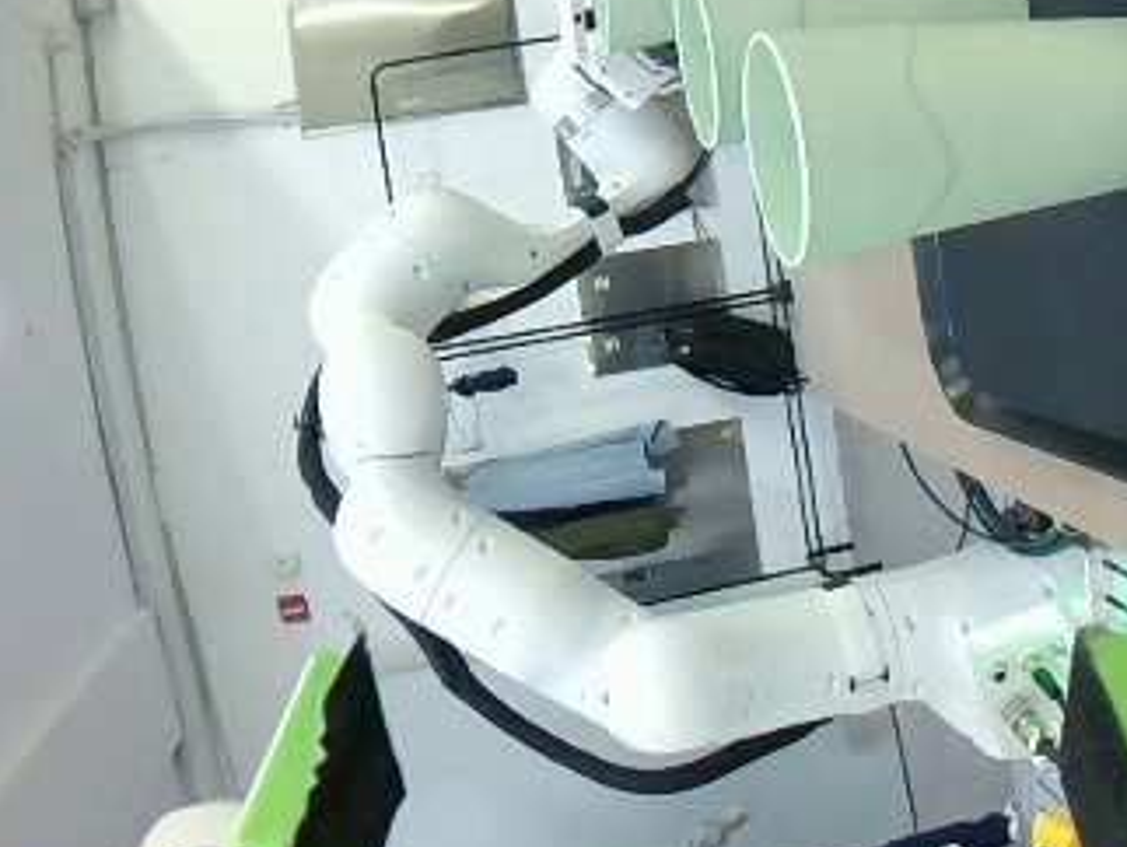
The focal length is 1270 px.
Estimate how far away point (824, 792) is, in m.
4.564
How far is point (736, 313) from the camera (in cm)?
426.3
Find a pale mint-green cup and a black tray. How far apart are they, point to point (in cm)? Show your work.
Pale mint-green cup: pixel (890, 131), depth ≈ 42.1 cm
Black tray: pixel (1079, 316), depth ≈ 58.3 cm
Offset across the image ≈ 13.0 cm
Depth offset = 58.3 - 42.1 = 16.2 cm
Total distance = √(offset across the image² + depth offset²) = √(13.0² + 16.2²) = 20.8 cm
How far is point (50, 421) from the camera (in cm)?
349.6
